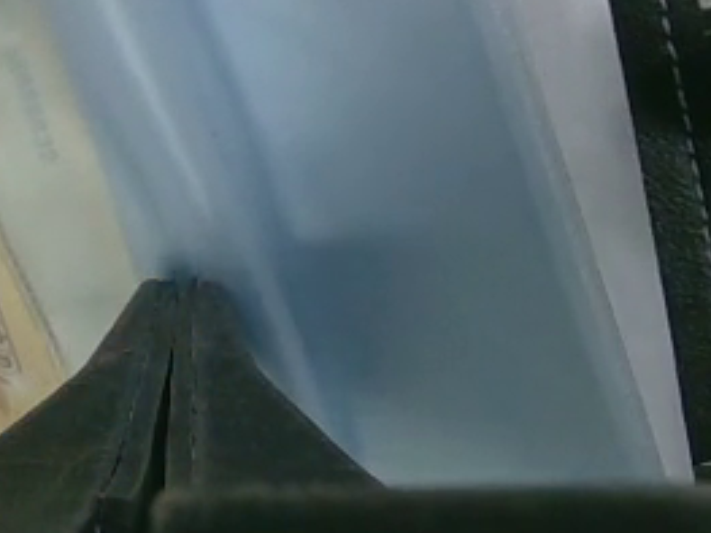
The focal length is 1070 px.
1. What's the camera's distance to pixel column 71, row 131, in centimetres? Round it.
About 14cm.
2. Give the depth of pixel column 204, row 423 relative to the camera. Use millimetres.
About 94mm.
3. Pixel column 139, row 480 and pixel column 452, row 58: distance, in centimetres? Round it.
About 7cm.
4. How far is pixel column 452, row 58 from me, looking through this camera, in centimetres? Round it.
About 13cm.
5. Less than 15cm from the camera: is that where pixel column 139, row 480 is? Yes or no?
Yes.
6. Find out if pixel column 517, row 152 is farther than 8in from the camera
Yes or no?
No.
